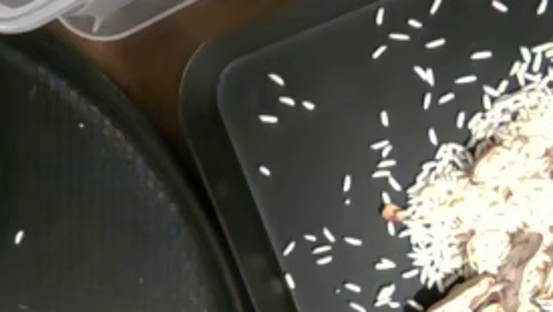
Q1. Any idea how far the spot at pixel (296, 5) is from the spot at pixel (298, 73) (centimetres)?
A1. 2.5 centimetres

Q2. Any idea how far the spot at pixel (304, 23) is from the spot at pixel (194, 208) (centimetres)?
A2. 8.2 centimetres

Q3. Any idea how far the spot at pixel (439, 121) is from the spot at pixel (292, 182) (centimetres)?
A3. 5.8 centimetres

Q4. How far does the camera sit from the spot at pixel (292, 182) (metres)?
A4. 0.260 metres

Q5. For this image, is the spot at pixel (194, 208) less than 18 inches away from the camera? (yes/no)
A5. Yes

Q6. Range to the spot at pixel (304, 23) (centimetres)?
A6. 25.1 centimetres

